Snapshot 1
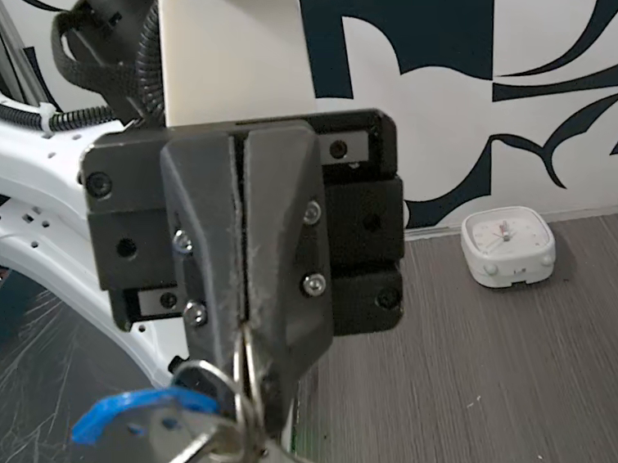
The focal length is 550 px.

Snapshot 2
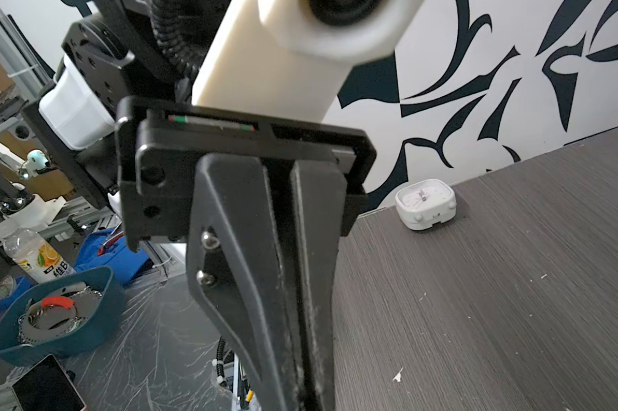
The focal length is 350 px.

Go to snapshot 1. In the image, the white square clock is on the right.
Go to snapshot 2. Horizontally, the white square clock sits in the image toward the right.
